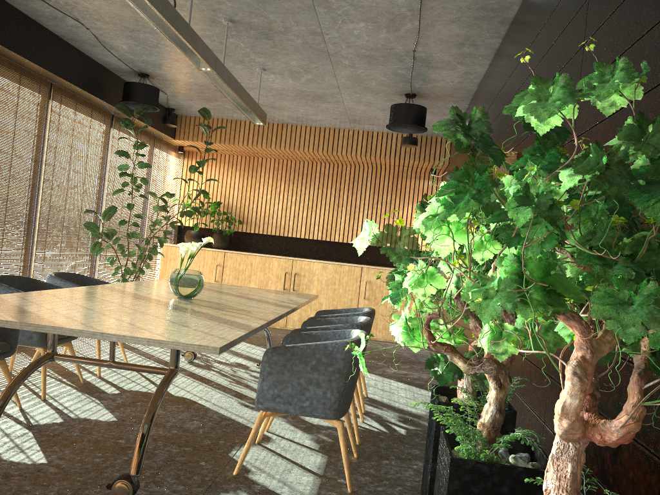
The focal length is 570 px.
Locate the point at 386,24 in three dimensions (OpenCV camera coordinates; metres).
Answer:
(0.50, -1.96, 5.03)

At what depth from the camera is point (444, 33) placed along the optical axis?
5.08m

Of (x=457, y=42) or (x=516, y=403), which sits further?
(x=457, y=42)

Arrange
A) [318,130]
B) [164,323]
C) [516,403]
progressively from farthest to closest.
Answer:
1. [318,130]
2. [164,323]
3. [516,403]

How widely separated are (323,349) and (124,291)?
221 centimetres

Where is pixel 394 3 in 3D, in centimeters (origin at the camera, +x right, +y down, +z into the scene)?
(52, -196, 459)

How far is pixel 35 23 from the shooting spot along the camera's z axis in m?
5.87

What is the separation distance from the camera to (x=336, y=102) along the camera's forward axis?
786 centimetres

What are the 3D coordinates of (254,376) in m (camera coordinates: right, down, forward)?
(-0.82, 1.42, 6.27)

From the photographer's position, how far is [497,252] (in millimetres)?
1460

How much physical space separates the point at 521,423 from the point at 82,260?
21.1 ft

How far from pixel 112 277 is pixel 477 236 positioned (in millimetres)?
8057

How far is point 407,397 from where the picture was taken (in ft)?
19.9

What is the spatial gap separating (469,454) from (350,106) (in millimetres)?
6771

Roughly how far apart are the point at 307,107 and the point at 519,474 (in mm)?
7182

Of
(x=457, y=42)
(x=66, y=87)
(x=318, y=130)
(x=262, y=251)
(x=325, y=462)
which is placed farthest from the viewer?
(x=262, y=251)

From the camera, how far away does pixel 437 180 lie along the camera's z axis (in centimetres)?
1045

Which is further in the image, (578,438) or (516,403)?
(516,403)

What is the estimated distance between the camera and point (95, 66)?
7.07 metres

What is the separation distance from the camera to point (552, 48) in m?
3.24

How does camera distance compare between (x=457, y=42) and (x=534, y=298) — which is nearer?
(x=534, y=298)

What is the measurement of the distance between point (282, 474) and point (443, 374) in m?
1.82

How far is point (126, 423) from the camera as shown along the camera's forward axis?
4.33 metres
